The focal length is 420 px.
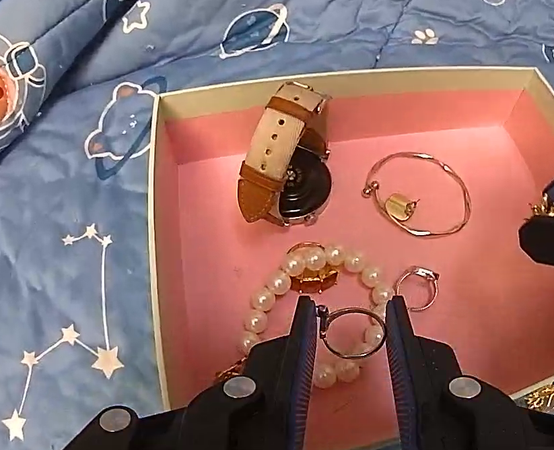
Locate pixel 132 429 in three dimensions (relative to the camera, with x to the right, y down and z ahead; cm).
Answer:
(-3.0, 4.0, 7.1)

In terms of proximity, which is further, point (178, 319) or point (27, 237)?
point (27, 237)

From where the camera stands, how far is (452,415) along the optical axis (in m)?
0.071

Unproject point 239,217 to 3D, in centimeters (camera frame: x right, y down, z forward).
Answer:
(-1.7, -0.4, 19.2)

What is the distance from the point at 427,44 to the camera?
0.256 m

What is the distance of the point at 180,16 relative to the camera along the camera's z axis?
0.223 meters

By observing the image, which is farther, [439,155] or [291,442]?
[439,155]

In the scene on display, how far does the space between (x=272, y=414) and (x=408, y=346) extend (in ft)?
0.121

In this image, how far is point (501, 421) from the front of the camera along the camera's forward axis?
64mm

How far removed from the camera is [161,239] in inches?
5.65

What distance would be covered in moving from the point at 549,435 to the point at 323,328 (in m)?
0.109

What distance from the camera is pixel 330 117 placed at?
0.198 meters

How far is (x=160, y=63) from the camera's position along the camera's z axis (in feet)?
0.787

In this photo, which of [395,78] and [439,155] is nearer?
[395,78]

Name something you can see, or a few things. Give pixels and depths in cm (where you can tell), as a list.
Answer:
- pearl bracelet [309, 279]
- quilt [13, 238]: 17.5 cm
- thin bangle [421, 201]
- silver ring [353, 336]
- pale green box [350, 78]: 17.7 cm
- small ring [417, 289]

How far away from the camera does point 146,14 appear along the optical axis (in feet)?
0.713

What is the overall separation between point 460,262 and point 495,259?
0.019 metres

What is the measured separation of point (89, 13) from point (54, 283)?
14.5 centimetres
